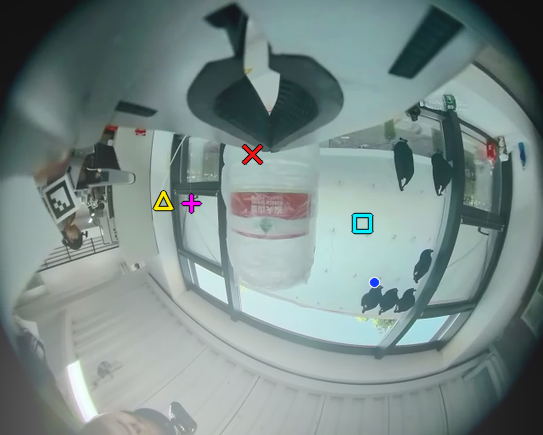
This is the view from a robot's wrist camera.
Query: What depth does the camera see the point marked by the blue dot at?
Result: 29.5 in
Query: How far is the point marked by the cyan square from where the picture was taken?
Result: 29.2 in
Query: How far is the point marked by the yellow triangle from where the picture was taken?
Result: 51.5 in
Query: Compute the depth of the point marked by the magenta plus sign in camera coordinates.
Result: 51.5 in
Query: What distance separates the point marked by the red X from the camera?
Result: 10.2 in
